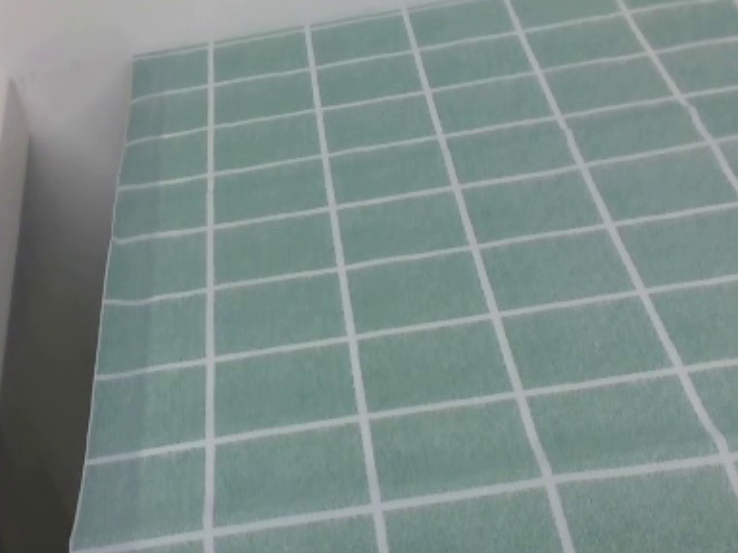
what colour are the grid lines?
white
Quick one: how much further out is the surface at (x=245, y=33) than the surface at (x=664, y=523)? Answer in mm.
Approximately 276mm.
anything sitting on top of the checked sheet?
no, nothing on it
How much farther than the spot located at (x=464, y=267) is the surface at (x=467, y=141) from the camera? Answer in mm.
Approximately 71mm.
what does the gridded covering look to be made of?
fabric, like a tablecloth
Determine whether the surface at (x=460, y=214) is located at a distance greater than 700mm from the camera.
No.
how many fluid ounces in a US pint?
There are 16 US fluid ounces in a US pint.
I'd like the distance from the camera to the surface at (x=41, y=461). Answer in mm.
Approximately 711mm.
